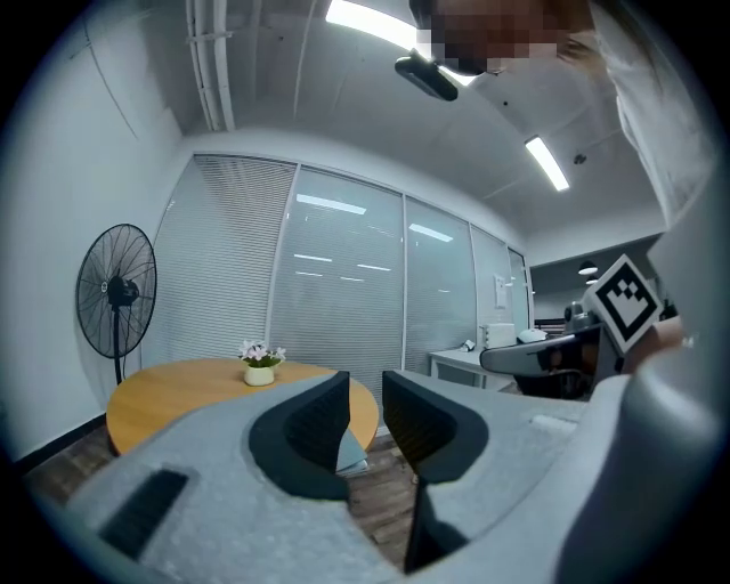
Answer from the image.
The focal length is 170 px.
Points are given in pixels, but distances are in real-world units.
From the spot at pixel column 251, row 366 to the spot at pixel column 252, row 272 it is 0.73 metres.
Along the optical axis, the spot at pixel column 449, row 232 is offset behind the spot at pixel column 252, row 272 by 0.84 metres.
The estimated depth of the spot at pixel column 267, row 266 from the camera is 1.14 metres.
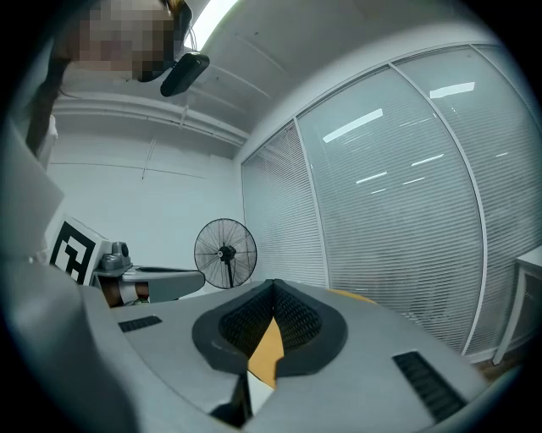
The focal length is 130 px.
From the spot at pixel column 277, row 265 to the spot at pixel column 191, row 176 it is 1.65 metres.
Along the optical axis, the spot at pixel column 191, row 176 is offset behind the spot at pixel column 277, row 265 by 0.35 metres.
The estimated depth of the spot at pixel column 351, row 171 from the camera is 0.80 metres.
